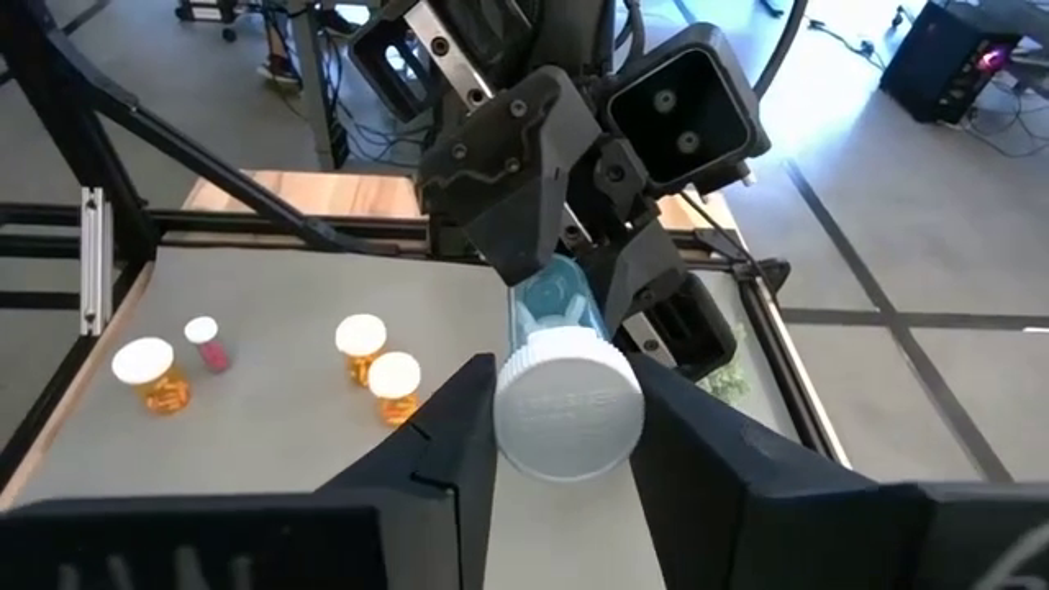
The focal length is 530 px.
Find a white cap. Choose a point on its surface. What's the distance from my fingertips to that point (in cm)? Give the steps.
Where the fingertips would meet: at (572, 381), depth ≈ 10.9 cm
White cap: at (569, 400), depth ≈ 8.8 cm
Ahead = object depth − fingertip depth = 8.8 − 10.9 = -2.1 cm
Right of the fingertips ≈ -0.3 cm
Down from the fingertips ≈ 0.0 cm
Total distance = √(ahead² + right² + down²) = √((-2.1)² + (-0.3)² + 0.0²) = 2.1 cm
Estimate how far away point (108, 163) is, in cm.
53.5
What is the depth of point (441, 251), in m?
0.65
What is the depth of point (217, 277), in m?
0.62
